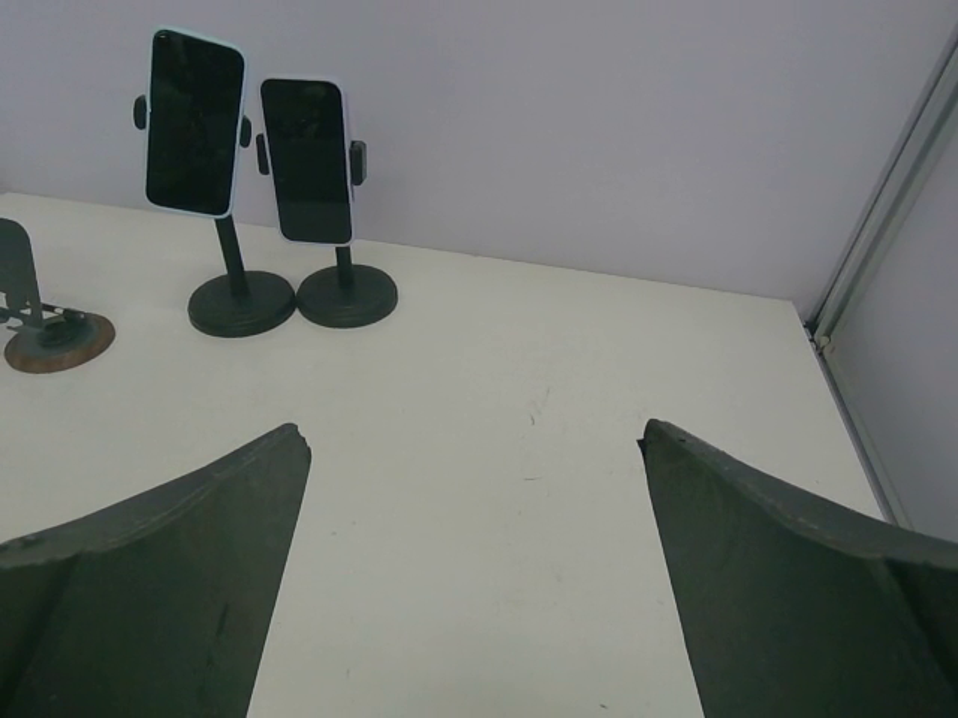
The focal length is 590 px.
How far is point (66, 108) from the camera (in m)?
0.742
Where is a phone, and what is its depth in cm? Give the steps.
Pixel: (198, 74)
Endpoints: (185, 211), (201, 36)
Span in pixels = sqrt((201 - 185)**2 + (211 - 36)**2) = 176 px
Real span ~ 14.7 cm
Depth = focal length * real span / span in pixels = 590 * 14.7 / 176 = 49.3 cm
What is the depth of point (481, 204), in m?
0.720
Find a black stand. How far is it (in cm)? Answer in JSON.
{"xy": [241, 302], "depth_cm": 62.4}
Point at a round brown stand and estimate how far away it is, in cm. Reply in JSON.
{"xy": [65, 344], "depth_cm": 56.0}
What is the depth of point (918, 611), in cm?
5.7
